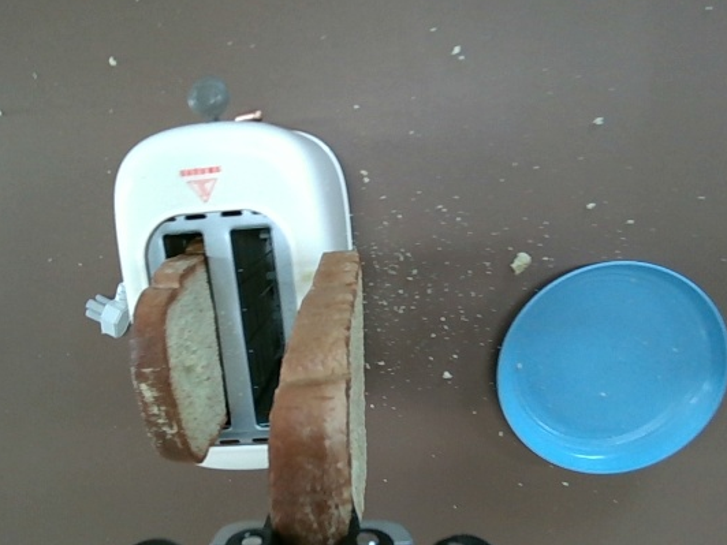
The depth of the toaster near (237, 226) is 12.4 inches.
The straight-line distance between the surface at (376, 357) and the surface at (410, 108) is 8.7 inches.
When the surface at (335, 534) and the surface at (410, 108) are compared by distance to the camera, the closer is the surface at (335, 534).
